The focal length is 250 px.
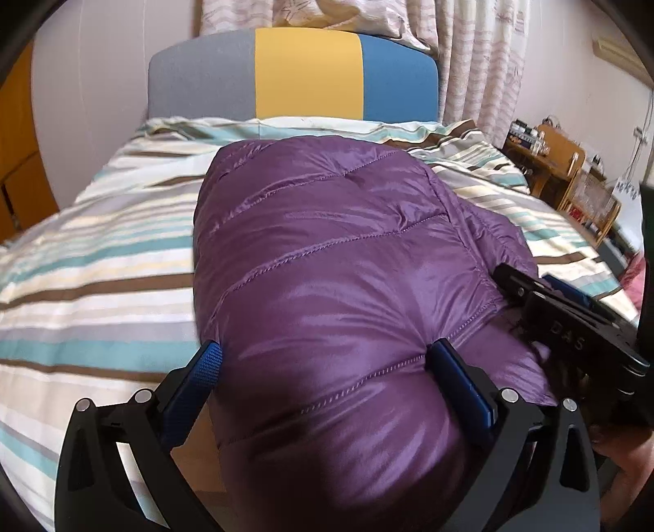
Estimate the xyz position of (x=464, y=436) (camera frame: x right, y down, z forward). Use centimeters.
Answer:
(4.9, 5.8, 6.6)

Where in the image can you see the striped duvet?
[102,266]

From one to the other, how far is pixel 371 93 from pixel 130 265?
2.997ft

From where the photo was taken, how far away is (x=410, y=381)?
89mm

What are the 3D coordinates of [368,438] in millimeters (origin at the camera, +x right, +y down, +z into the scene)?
(13, 54, 70)

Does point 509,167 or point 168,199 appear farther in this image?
point 509,167

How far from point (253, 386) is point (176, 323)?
10.5cm

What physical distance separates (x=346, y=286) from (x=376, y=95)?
3.047 feet

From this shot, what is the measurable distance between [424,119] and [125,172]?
1039 millimetres

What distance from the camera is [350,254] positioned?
0.117 m

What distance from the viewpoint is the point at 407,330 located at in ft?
0.344

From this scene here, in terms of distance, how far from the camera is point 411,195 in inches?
6.16

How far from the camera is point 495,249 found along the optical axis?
164 millimetres

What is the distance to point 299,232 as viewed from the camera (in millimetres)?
121

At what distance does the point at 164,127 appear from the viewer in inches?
21.67

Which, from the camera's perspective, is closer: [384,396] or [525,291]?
[384,396]

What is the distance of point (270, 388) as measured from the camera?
8.4cm

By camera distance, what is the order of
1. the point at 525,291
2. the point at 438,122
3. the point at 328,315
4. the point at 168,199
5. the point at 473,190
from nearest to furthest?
the point at 328,315, the point at 525,291, the point at 168,199, the point at 473,190, the point at 438,122
